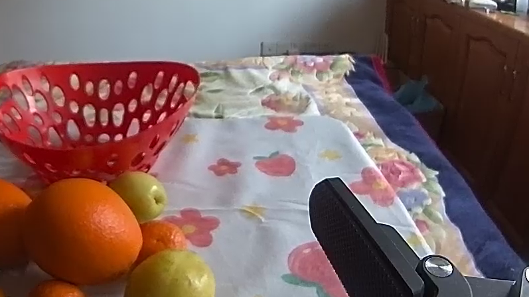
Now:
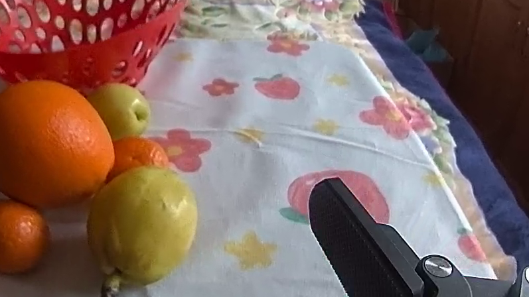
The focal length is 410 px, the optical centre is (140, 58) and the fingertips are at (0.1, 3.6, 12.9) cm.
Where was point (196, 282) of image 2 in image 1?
out of view
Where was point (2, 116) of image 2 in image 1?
[47, 211]
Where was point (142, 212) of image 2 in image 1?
[172, 288]
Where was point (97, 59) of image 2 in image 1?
[120, 154]
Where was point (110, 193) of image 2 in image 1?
[144, 273]
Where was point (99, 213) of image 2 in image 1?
[135, 290]
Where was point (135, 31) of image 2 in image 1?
[147, 120]
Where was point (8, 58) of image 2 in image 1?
[38, 151]
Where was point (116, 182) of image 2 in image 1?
[147, 264]
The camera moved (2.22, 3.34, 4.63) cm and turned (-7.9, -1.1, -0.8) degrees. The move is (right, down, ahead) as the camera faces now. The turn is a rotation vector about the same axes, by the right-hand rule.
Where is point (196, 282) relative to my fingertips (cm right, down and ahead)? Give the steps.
In image 1: out of view, so can't triangulate
Depth ~ 20.9 cm
Right of the camera ~ 3.2 cm
Down from the camera ~ 12.9 cm
Offset = (right, down, depth) - fingertips = (3.2, 12.9, 20.9) - (0.1, 3.6, 12.9) = (3.1, 9.3, 8.0) cm
Would closing now pinch that exact spot? no
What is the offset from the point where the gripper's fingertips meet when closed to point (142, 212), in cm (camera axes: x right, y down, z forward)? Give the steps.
In image 1: (172, 288)
Lens distortion: too large to triangulate
Depth ~ 19.7 cm
Right of the camera ~ 0.1 cm
Down from the camera ~ 7.8 cm
Offset = (right, down, depth) - fingertips = (0.1, 7.8, 19.7) - (0.1, 3.6, 12.9) = (0.0, 4.2, 6.8) cm
Would closing now pinch that exact spot? no
